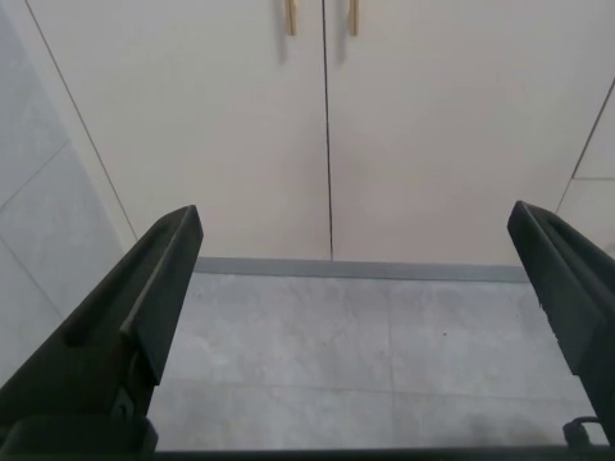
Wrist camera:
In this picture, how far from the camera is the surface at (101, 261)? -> Depth: 82.3 cm.
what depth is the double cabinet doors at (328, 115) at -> Roughly 64.9 cm from the viewpoint.
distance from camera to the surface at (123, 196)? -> Approximately 80.3 cm.
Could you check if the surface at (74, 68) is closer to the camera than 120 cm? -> yes
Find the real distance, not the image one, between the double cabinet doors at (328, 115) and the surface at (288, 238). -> It comes to 28.3 cm.
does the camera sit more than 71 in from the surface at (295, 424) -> no
